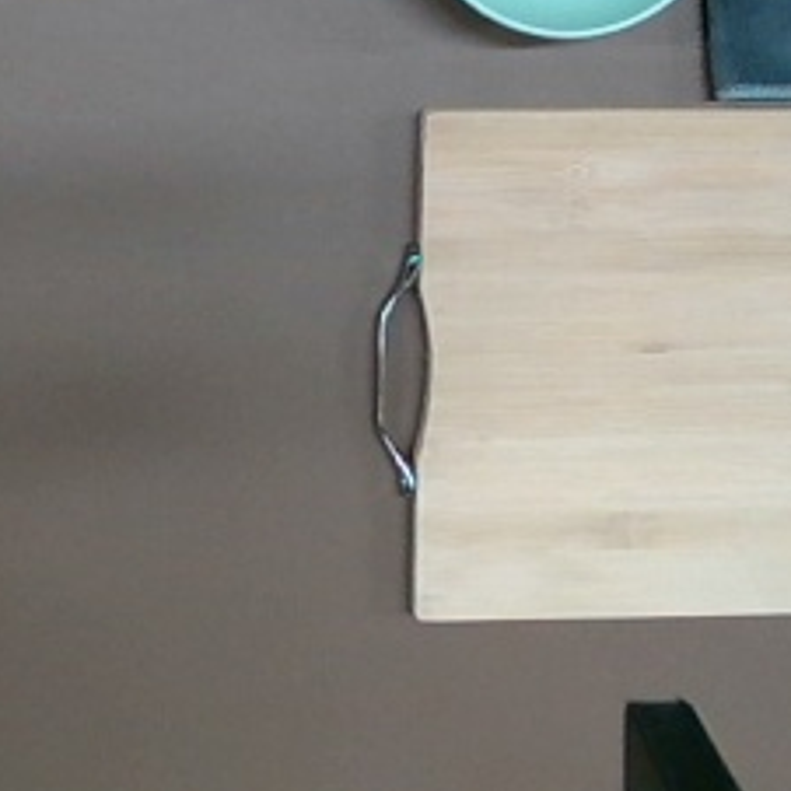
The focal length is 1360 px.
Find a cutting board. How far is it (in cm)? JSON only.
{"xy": [680, 376], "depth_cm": 61.0}
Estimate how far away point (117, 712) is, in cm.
63.5
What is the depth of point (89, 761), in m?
0.638
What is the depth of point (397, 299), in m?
0.607
